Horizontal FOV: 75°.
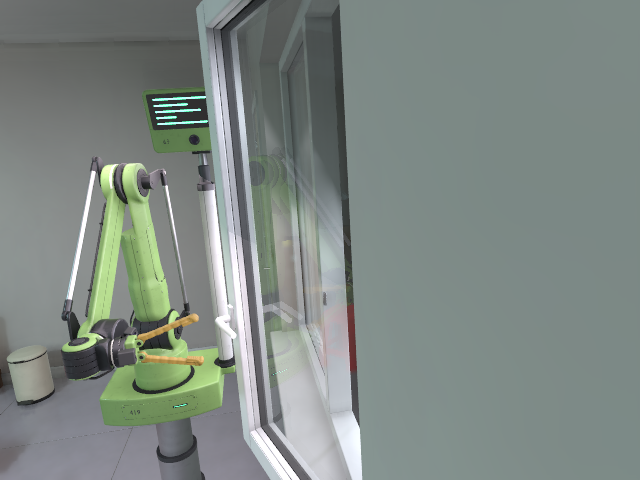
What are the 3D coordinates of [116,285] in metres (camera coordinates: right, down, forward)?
(-1.672, 0.374, 3.454)

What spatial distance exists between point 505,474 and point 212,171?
342.5cm

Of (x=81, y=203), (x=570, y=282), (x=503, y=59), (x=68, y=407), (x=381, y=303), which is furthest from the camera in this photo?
(x=81, y=203)

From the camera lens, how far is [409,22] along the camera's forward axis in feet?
0.838

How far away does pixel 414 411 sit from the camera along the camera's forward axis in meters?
0.312

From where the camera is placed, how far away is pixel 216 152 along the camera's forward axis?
1.060 metres

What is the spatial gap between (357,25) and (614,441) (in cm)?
34.2

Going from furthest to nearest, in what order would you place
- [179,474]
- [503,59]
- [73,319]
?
[179,474]
[73,319]
[503,59]

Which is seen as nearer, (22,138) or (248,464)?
(248,464)

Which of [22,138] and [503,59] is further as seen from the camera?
[22,138]

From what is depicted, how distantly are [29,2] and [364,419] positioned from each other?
2877mm

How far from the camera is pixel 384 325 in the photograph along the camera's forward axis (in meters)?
0.367

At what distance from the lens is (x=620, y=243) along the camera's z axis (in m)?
0.124

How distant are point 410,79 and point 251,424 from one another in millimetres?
1159

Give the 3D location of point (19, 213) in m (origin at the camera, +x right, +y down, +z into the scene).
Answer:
(-2.306, -0.203, 3.226)

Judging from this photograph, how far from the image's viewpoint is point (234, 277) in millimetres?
1112

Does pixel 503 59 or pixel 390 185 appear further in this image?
pixel 390 185

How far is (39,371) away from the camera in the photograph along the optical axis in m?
3.134

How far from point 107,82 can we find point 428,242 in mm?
3552

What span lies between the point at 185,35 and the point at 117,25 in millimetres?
476

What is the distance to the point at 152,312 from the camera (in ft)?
4.403

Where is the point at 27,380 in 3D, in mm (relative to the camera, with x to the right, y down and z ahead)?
(-2149, 1032, 3088)

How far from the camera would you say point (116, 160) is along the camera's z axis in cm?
327.5
